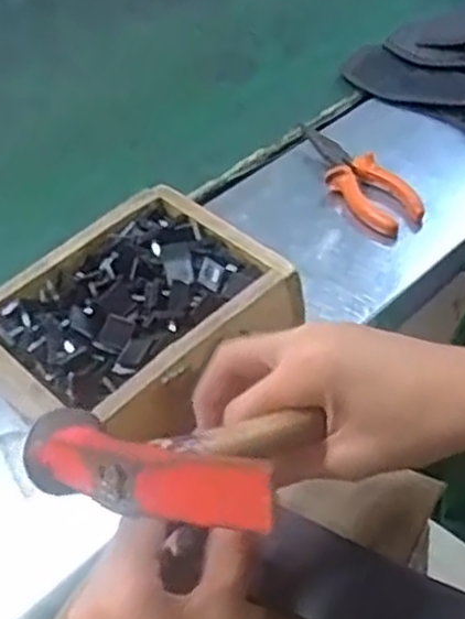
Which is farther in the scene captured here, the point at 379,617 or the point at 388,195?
the point at 388,195

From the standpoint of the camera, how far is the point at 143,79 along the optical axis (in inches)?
32.42

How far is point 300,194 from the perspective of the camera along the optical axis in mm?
663

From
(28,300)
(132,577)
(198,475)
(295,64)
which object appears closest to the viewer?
(198,475)

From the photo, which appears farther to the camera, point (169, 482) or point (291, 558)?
point (291, 558)

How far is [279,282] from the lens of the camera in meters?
0.513

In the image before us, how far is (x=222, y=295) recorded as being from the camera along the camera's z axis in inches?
20.44

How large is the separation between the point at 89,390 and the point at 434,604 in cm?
24.0

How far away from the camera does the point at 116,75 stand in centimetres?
83.7

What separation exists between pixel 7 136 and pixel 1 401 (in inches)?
13.31

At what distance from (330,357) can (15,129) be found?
56.3 centimetres

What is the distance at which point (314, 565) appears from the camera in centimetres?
39.7

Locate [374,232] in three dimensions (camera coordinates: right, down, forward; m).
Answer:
(0.115, -0.062, 0.608)

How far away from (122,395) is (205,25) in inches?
22.89

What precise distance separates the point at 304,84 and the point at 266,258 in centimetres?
38.3

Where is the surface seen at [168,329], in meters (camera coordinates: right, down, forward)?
(-0.040, 0.012, 0.516)

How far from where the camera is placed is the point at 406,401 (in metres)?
0.334

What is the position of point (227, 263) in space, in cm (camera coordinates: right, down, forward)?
(-0.2, -3.3, 54.5)

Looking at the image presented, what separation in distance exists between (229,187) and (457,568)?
1.244ft

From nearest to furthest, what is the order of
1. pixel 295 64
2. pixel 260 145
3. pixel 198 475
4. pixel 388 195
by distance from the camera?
1. pixel 198 475
2. pixel 388 195
3. pixel 260 145
4. pixel 295 64

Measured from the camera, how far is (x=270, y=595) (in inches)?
15.41

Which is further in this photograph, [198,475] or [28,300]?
[28,300]

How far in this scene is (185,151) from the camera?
0.775 metres
